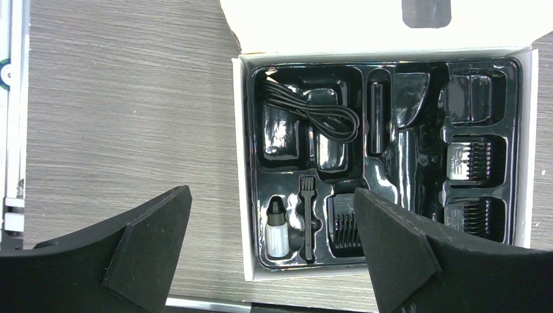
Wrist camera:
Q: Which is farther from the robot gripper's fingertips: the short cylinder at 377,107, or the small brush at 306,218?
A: The short cylinder
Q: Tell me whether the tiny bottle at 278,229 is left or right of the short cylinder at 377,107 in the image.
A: Left
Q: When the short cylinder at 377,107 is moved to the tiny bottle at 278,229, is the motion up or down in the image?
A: Down
